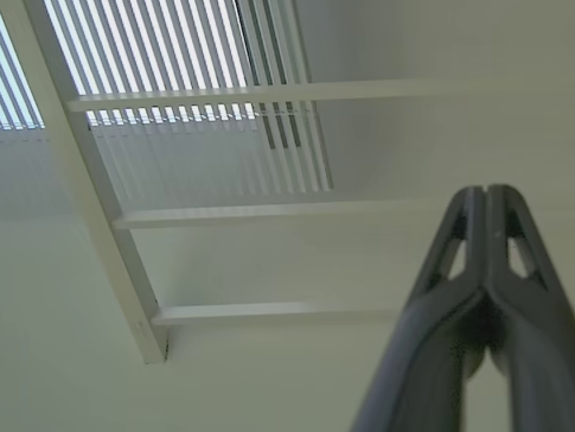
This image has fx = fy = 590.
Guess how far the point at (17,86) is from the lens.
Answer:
Roughly 126.4 cm
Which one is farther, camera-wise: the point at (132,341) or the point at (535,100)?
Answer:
The point at (132,341)
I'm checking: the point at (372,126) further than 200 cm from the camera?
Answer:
No
